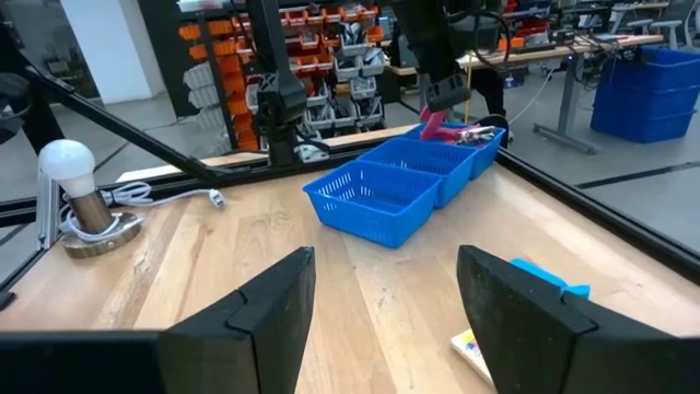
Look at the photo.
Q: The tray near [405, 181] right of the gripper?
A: yes
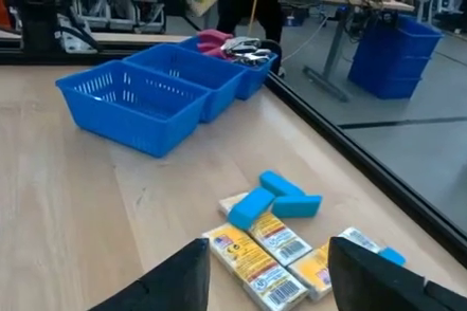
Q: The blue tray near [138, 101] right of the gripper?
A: no
